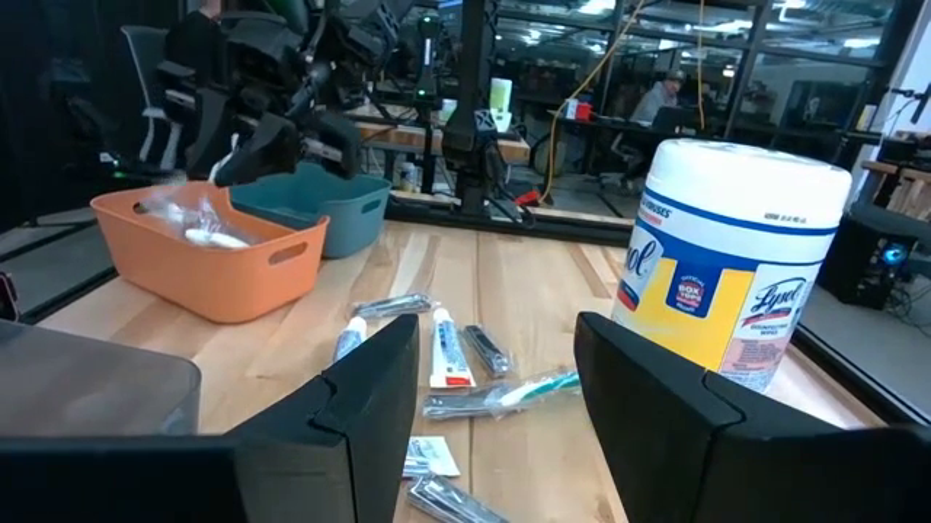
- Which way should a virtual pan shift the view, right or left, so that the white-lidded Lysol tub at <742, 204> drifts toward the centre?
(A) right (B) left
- A
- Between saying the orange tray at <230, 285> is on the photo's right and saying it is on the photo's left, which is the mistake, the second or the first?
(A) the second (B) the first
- B
